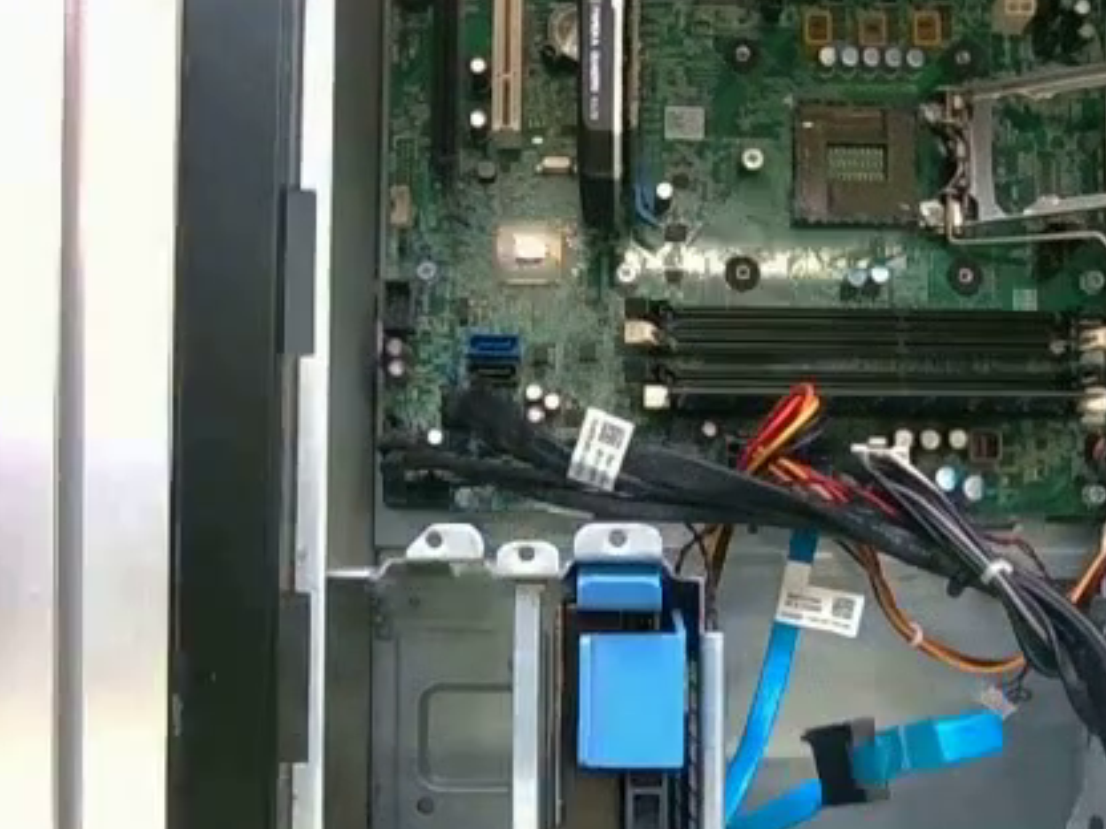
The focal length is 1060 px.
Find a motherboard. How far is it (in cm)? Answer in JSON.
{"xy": [700, 131], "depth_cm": 35.4}
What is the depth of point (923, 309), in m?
0.346
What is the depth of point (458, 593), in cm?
36.0
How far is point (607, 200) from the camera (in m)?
0.322
